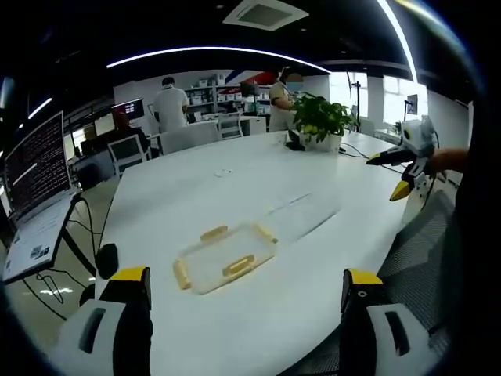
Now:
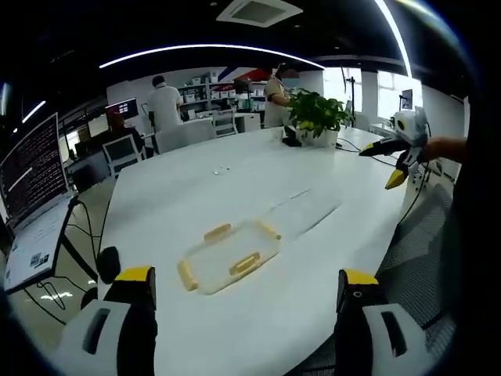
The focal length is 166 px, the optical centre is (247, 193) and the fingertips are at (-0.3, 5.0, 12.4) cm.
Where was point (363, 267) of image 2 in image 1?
[367, 268]
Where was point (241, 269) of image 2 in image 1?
[234, 270]
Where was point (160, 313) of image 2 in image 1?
[155, 312]
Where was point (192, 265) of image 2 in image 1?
[188, 264]
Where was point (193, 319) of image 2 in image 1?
[186, 318]
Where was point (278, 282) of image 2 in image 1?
[271, 285]
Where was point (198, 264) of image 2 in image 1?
[193, 264]
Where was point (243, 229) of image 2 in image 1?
[241, 231]
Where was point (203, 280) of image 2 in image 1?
[198, 280]
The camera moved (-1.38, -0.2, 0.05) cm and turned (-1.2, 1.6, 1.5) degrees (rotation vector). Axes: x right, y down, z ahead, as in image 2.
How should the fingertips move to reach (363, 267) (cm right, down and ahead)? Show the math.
Same point in image 1: (367, 268)
Lens distortion: too large to triangulate
Depth ~ 23.0 cm
Right of the camera ~ 21.5 cm
Down from the camera ~ 13.7 cm
From the fingertips = (right, down, depth) - fingertips = (21.5, 13.7, 23.0) - (-0.3, 5.0, 12.4) = (21.8, 8.7, 10.6) cm
Is that point where the fingertips would close? no
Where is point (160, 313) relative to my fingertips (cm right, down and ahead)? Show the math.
Same point in image 1: (155, 312)
Lens distortion: too large to triangulate
Depth ~ 18.6 cm
Right of the camera ~ -14.1 cm
Down from the camera ~ 19.2 cm
From the fingertips = (right, down, depth) - fingertips = (-14.1, 19.2, 18.6) - (-0.3, 5.0, 12.4) = (-13.8, 14.2, 6.2) cm
Is that point where the fingertips would close? no
